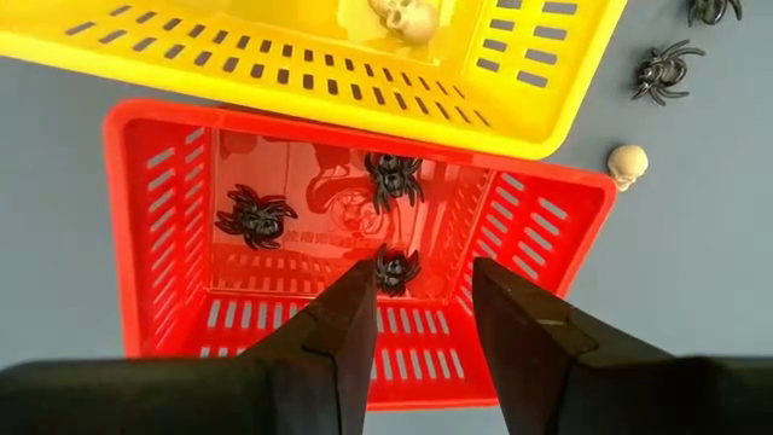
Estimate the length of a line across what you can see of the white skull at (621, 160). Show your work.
Physical size ≈ 1.8 cm
Edges: (613, 151), (638, 178)
Apparent size = √((638 - 613)² + (178 - 151)²) = 37 px
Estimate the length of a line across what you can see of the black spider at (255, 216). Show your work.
Physical size ≈ 2.1 cm
Edges: (243, 236), (268, 196)
Apparent size = √((268 - 243)² + (236 - 196)²) = 47 px
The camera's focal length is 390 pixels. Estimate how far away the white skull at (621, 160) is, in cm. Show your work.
Distance = focal length · physical size / apparent size = 390 · 1.8 / 37 = 19.0 cm
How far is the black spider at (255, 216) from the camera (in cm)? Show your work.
Distance = focal length · physical size / apparent size = 390 · 2.1 / 47 = 17.4 cm
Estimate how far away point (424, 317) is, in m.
0.207
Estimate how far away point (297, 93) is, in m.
0.101
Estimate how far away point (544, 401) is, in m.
0.067
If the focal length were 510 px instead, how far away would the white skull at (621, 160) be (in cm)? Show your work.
Distance = focal length · physical size / apparent size = 510 · 1.8 / 37 = 24.8 cm
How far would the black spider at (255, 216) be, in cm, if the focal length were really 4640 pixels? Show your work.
Distance = focal length · physical size / apparent size = 4640 · 2.1 / 47 = 207.3 cm
